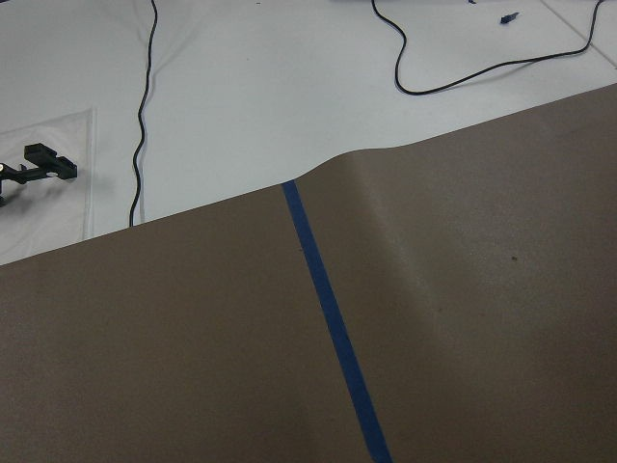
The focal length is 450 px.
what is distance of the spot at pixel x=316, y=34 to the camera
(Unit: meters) 0.631 m.
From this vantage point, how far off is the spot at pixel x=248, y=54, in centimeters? 62.4 cm.
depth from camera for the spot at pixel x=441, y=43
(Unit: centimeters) 58.8 cm.
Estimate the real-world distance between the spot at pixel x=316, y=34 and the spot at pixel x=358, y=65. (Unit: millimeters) 94 mm.
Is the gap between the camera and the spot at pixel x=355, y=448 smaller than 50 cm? Yes.
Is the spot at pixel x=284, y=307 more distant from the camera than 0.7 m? No.
